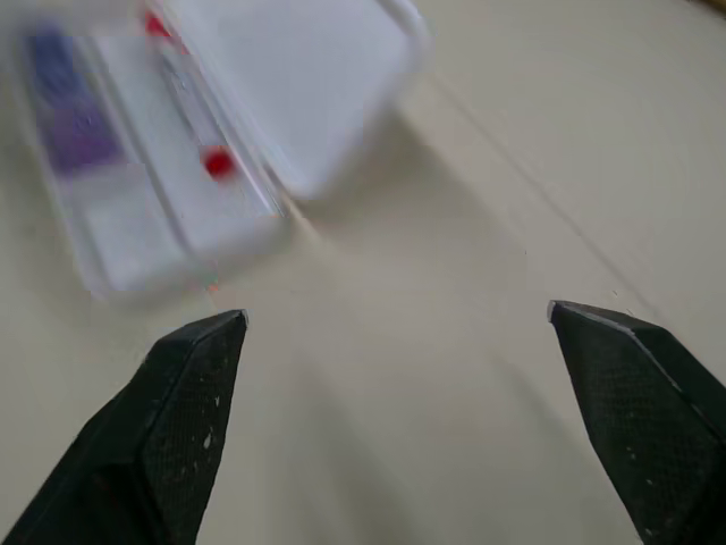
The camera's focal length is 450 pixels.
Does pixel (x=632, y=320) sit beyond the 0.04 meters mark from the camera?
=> yes
